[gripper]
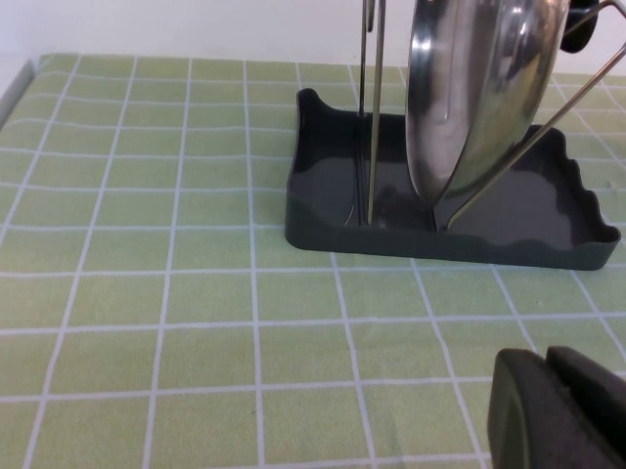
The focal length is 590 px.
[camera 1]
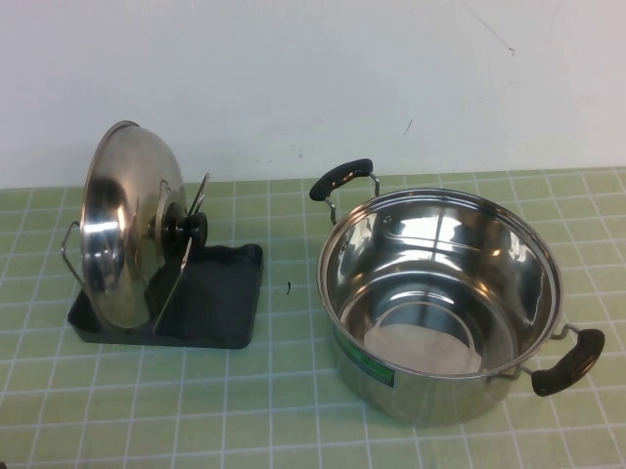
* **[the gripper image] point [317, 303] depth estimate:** 34 centimetres
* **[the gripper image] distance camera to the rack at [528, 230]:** 40 centimetres
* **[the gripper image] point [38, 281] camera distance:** 34 centimetres
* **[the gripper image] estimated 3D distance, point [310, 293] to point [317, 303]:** 1 centimetre
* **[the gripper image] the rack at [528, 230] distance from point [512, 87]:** 16 centimetres
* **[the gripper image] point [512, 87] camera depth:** 26 centimetres
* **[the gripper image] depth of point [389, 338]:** 32 centimetres
